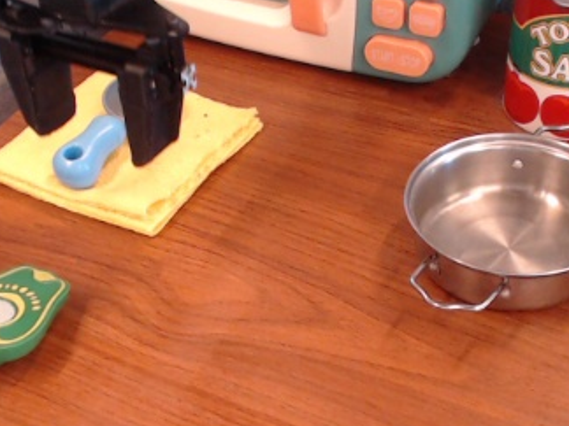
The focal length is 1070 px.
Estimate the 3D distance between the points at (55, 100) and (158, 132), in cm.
5.8
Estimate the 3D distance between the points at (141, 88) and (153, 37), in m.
0.02
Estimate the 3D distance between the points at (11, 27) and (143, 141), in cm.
7.4
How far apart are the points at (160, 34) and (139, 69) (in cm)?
1.7
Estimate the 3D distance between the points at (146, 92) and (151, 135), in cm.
2.3
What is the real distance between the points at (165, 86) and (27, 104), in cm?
7.6
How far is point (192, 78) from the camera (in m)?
0.44
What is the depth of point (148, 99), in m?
0.44
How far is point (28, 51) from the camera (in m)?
0.46
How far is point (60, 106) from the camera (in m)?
0.49
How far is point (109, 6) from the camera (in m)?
0.43
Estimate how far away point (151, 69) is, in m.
0.43
